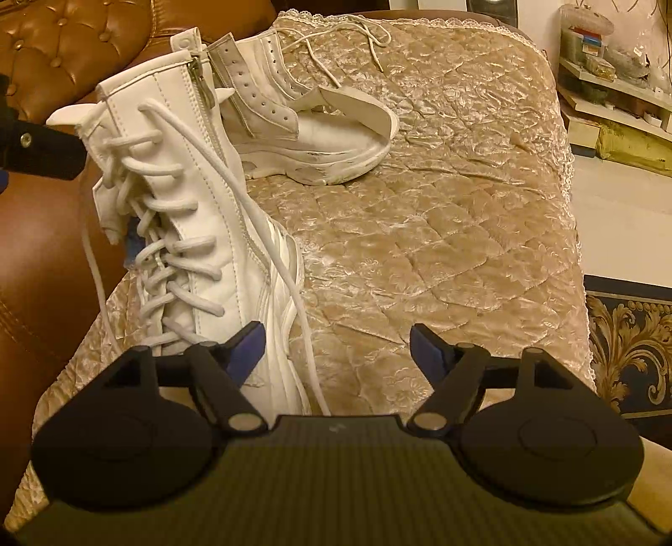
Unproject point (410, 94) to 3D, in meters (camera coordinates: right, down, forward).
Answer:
(0.104, -0.239, 0.398)

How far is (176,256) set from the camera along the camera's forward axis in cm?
12.7

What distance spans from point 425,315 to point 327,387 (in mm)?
94

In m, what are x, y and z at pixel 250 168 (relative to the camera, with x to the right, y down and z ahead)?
(-0.131, -0.136, 0.437)

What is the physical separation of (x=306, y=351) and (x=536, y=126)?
16.97 inches

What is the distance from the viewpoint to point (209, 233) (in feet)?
0.433

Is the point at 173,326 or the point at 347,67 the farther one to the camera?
the point at 347,67

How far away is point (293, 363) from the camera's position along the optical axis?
0.721ft

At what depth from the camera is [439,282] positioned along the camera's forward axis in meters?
0.257

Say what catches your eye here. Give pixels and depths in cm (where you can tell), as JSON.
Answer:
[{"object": "patterned rug", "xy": [630, 345]}, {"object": "quilted cover", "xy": [441, 231], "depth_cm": 29.6}]

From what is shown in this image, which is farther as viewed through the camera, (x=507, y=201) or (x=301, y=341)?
(x=507, y=201)

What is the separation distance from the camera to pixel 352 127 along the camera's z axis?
1.154 ft

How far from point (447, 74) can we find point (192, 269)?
437 mm

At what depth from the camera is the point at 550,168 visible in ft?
1.233

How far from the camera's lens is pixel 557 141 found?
363 mm

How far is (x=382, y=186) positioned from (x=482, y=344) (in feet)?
0.729

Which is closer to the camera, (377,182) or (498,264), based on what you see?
(498,264)

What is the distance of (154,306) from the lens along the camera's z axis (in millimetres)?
132
